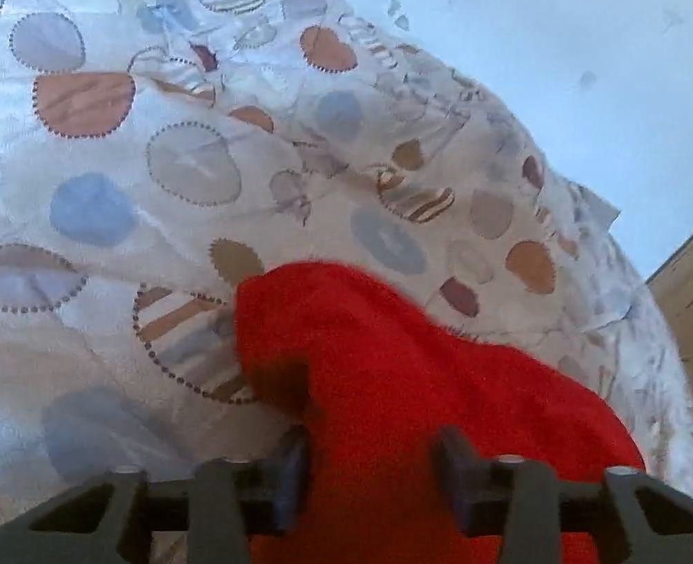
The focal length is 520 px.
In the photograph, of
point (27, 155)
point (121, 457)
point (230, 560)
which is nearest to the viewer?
point (230, 560)

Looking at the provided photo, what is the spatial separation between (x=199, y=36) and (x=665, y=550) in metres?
0.469

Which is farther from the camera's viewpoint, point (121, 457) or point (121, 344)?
point (121, 344)

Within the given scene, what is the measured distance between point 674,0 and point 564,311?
120.0 centimetres

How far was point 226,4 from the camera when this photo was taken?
1.461 ft

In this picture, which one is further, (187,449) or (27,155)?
(27,155)

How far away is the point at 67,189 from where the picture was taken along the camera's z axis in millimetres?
248

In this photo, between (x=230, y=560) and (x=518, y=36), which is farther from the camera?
(x=518, y=36)

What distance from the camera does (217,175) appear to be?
328 mm

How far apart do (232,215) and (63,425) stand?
0.600 ft

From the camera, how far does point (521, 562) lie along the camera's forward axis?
63 mm

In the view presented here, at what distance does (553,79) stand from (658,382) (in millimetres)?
971

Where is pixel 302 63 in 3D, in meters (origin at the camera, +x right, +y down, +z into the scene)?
(-0.041, -0.198, 0.439)

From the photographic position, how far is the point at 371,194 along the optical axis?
431 millimetres

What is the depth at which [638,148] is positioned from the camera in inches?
50.62

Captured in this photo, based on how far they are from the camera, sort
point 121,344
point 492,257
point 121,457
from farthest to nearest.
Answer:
point 492,257 → point 121,344 → point 121,457

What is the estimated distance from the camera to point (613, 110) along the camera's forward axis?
125.1cm

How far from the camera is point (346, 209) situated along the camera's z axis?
39.9 cm

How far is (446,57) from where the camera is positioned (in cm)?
126.8

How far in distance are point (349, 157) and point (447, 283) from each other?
0.138 meters

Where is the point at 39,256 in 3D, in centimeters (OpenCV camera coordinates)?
(-14.5, -1.4, 21.3)

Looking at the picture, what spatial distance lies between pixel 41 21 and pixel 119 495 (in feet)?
1.084

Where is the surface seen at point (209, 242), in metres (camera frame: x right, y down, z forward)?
(-0.079, -0.023, 0.290)
